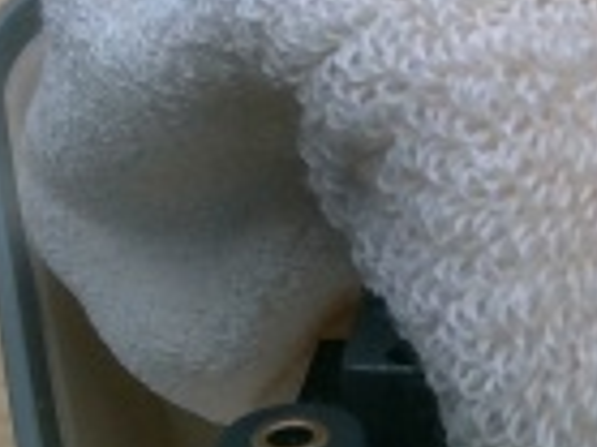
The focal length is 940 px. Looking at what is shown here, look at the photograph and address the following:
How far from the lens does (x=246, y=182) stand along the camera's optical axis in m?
0.115

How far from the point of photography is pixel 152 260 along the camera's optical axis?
14.8 cm

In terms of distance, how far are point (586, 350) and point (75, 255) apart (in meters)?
0.112

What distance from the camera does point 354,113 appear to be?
80 millimetres

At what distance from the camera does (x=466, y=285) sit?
0.075m

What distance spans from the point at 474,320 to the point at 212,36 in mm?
36

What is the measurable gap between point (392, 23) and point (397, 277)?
21mm

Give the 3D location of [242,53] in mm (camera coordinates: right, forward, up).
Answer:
(-5, 88, 15)

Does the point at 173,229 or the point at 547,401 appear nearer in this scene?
the point at 547,401

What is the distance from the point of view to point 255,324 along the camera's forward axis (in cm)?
13.9

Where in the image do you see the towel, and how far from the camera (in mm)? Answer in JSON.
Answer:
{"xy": [581, 217], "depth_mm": 72}

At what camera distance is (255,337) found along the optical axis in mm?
141

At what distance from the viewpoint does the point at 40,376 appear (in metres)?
0.196

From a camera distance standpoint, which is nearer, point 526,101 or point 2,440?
point 526,101

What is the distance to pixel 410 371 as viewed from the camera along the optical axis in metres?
0.078

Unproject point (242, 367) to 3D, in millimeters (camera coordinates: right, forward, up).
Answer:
(-8, 148, -22)

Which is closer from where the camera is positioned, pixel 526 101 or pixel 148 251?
pixel 526 101
